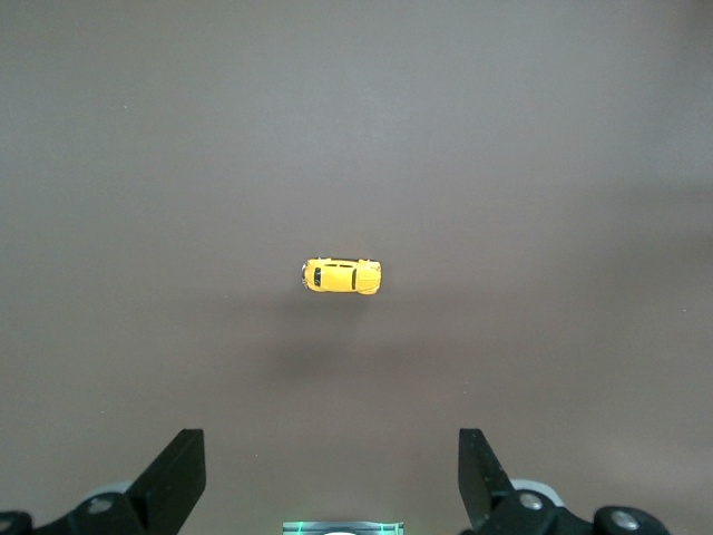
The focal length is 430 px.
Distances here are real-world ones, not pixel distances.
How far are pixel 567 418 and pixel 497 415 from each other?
0.11 metres

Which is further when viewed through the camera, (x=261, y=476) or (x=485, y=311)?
(x=261, y=476)

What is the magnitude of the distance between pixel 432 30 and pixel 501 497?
58.3 cm

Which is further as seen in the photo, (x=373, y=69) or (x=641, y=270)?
(x=641, y=270)

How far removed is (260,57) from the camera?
560mm

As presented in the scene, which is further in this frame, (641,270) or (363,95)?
(641,270)

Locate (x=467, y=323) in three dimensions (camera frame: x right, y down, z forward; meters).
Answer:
(0.158, 0.075, 0.634)

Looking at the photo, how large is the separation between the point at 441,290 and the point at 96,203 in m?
0.50

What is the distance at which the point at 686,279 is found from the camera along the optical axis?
62.6 cm

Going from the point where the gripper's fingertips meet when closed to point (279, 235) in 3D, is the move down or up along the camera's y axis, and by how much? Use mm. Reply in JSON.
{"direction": "up", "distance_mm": 113}

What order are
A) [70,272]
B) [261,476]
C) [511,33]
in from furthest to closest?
1. [261,476]
2. [70,272]
3. [511,33]

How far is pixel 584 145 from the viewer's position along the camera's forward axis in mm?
587

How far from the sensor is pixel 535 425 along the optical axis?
2.189ft

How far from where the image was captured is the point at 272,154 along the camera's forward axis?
1.914ft

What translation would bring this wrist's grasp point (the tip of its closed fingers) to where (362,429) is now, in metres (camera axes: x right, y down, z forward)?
(0.015, 0.180, 0.500)

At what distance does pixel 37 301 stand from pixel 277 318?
0.35m

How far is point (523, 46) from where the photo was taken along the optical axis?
562 mm

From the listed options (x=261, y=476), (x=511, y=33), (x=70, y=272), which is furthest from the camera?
(x=261, y=476)

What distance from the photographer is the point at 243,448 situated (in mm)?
667

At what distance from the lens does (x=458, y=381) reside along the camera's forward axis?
2.138 ft

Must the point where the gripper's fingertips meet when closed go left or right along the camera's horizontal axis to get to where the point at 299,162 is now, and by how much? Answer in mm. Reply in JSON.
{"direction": "left", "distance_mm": 72}

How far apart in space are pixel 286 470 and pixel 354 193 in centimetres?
44.2

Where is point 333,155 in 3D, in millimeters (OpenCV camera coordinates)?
(-36, -158, 585)

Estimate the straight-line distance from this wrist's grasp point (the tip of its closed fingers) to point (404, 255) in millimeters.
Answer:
463

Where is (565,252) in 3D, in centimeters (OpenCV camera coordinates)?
(29.4, -2.8, 61.6)

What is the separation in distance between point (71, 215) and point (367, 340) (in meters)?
0.45

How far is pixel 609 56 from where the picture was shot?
566 millimetres
